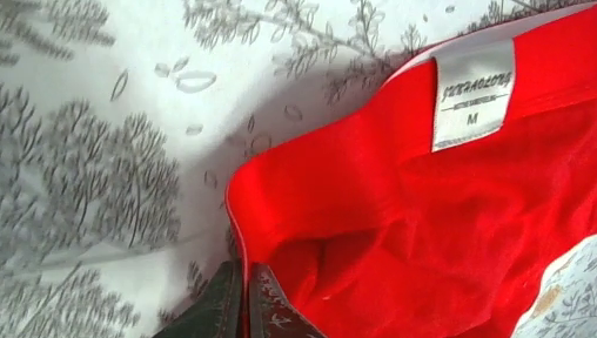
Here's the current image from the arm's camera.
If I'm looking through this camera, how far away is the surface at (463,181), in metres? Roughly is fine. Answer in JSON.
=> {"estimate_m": 0.21}
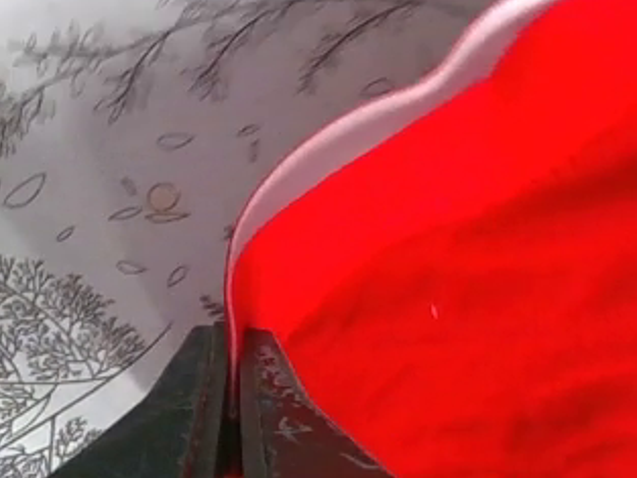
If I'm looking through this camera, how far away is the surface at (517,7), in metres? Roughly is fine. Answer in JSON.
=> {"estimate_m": 0.16}
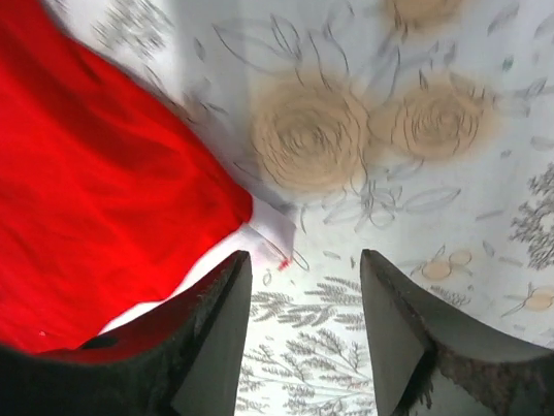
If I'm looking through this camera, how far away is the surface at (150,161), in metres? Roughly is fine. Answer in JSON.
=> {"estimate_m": 0.16}
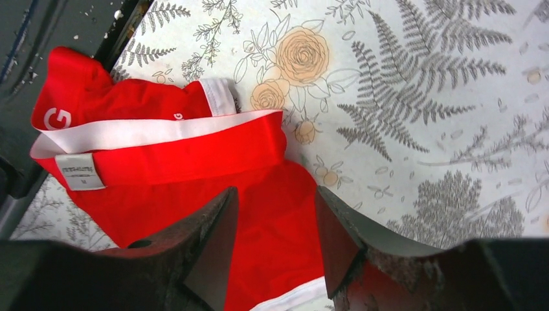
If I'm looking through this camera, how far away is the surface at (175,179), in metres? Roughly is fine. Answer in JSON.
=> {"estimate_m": 0.23}
